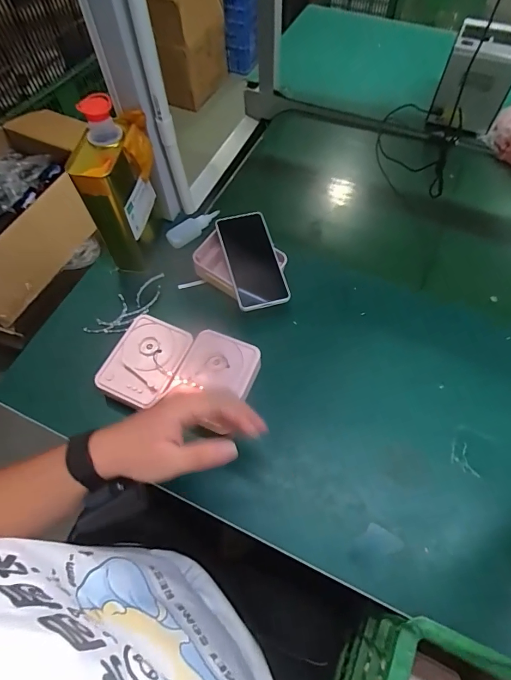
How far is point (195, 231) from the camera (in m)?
0.70
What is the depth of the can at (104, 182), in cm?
59.4
